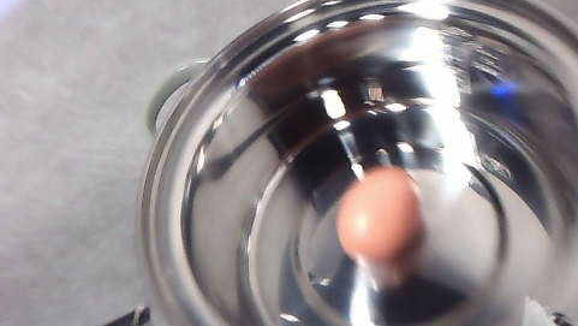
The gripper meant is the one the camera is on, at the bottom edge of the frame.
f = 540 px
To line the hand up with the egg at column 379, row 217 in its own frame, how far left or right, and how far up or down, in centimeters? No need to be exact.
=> right 2 / down 3
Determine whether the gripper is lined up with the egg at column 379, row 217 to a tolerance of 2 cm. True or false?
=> False
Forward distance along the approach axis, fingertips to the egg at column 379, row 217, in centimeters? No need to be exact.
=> 15
